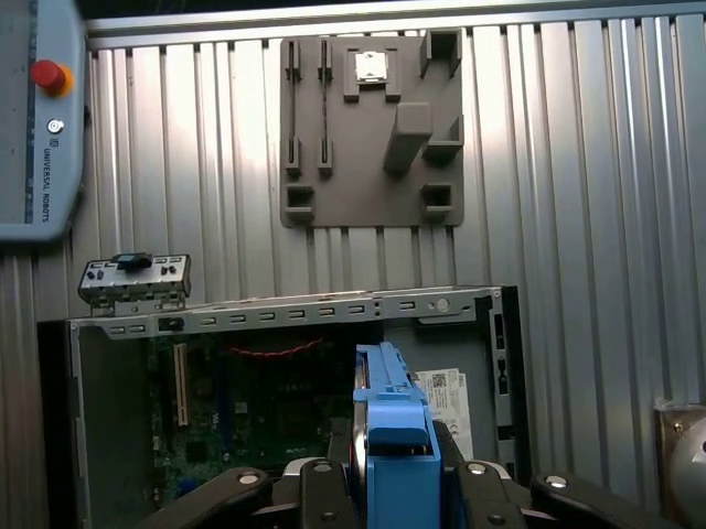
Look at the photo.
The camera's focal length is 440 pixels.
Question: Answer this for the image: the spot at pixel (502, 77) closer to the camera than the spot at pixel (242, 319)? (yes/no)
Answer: no

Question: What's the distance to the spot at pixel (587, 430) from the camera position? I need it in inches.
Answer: 19.3

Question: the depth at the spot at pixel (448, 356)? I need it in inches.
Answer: 13.2

